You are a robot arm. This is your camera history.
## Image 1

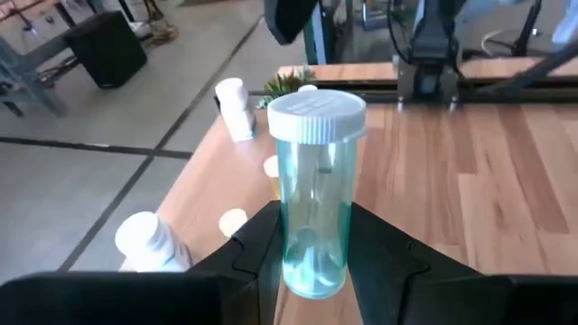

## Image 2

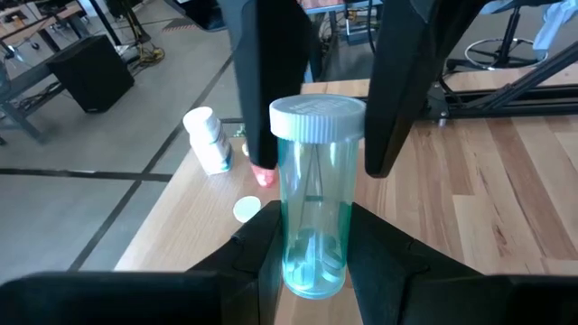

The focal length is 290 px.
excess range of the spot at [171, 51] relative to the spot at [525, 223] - 361.5 centimeters.
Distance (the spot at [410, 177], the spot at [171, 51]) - 429.1 centimeters.
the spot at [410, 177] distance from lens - 52.0 centimeters.
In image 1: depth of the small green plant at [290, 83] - 63.9 centimeters.
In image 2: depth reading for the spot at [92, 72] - 293.9 centimeters.
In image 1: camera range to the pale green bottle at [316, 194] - 8.7 centimeters.
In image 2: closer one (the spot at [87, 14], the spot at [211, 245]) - The spot at [211, 245].
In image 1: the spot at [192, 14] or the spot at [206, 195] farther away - The spot at [192, 14].
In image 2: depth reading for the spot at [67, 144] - 271.3 centimeters.
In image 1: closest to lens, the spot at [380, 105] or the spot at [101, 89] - The spot at [380, 105].
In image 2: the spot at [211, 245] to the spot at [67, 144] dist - 313.5 centimeters.
